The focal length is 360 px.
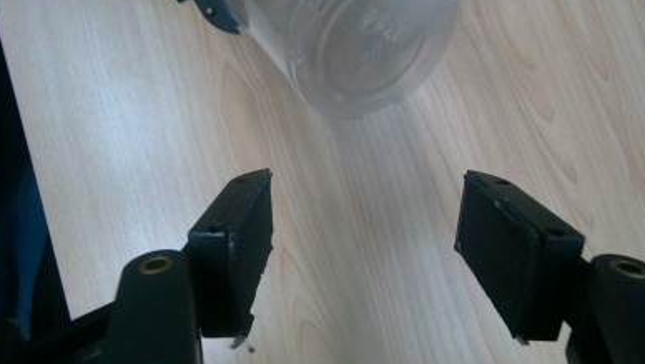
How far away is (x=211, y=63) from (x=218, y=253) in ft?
0.659

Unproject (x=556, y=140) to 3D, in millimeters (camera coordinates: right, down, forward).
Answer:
(179, -32, 271)

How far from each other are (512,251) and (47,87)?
10.47 inches

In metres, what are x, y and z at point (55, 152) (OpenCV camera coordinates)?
(-0.161, -0.018, 0.220)

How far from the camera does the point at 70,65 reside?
0.743 ft

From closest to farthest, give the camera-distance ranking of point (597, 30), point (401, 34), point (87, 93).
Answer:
point (401, 34) → point (87, 93) → point (597, 30)

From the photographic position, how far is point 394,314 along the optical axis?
0.237m

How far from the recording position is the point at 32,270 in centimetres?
25.6

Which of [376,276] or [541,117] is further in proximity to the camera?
[541,117]

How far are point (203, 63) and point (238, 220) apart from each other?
0.195m

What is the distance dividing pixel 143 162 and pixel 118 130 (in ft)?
0.082

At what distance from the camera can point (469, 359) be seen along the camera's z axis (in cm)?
24.0

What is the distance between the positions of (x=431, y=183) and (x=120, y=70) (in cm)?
21.8

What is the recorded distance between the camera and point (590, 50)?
28.6 centimetres

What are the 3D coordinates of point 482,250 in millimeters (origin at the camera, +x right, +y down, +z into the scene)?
(40, 17, 90)

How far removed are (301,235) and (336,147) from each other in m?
0.063

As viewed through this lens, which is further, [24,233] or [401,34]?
[24,233]

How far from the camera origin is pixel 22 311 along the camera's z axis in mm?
256

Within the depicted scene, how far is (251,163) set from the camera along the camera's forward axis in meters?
0.235

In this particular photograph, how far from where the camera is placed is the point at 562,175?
0.879 feet

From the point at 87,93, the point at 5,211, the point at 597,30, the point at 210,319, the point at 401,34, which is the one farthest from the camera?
the point at 597,30

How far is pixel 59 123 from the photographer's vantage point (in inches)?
8.73
